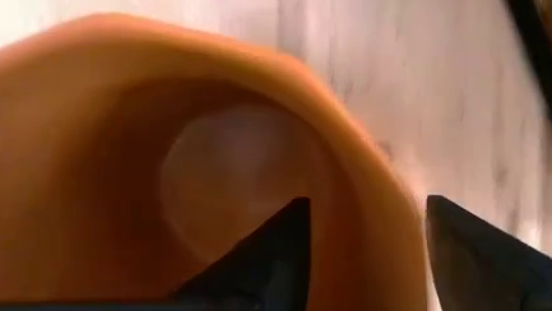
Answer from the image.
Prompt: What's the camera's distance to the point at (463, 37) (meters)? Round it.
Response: 0.14 m or so.

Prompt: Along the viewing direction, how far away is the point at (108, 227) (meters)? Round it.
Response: Around 0.12 m.

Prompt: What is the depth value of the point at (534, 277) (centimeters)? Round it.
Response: The point at (534, 277) sits about 6 cm away.

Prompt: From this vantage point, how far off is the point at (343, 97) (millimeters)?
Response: Approximately 152 mm.

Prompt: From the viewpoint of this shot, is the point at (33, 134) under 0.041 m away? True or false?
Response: False

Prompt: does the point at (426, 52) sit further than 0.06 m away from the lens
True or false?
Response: True

